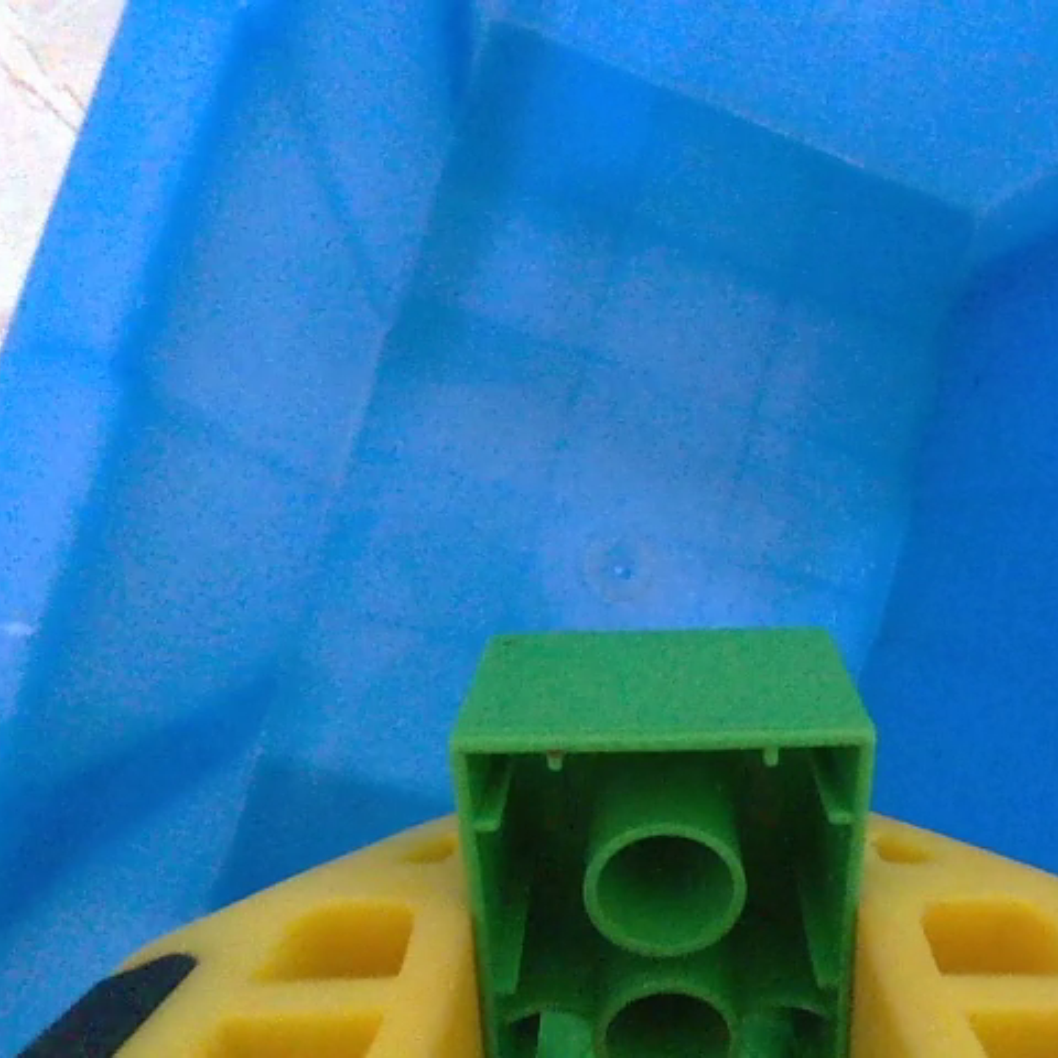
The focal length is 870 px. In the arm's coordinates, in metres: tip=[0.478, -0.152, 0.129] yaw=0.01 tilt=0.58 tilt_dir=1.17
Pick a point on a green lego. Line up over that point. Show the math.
Green lego: pixel (662, 728)
Where the gripper would land: (664, 859)
Offset right in the picture ≈ -0.008 m
Offset up in the picture ≈ 0.018 m
Picture right, in the arm's axes = (cos(yaw), sin(yaw)) = (cos(0.01), sin(0.01)) = (1.000, 0.010)
Picture up, in the arm's axes = (-sin(yaw), cos(yaw)) = (-0.010, 1.000)
Move = offset right × picture right + offset up × picture up = -0.008 × (1.000, 0.010) + 0.018 × (-0.010, 1.000) = (-0.008, 0.018) m
Goal = tip + move = (0.478, -0.152) + (-0.008, 0.018) = (0.470, -0.134) m
Length of the move = √((-0.008)² + 0.018²) = 0.01970 m
Lined up before moving (within 0.02 m)? 0.01970 < 0.02, so yes
